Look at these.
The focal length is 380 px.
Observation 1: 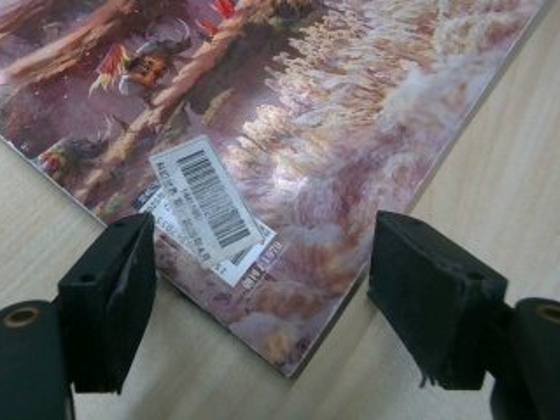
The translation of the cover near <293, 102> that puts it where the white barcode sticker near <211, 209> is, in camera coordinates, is 2.6 cm left, 3.6 cm down and 2.3 cm back.
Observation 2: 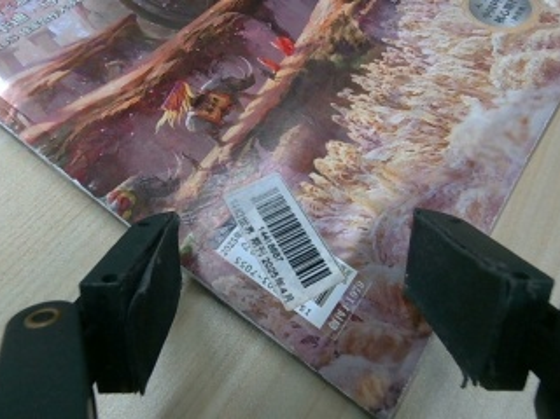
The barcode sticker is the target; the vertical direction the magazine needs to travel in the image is down.
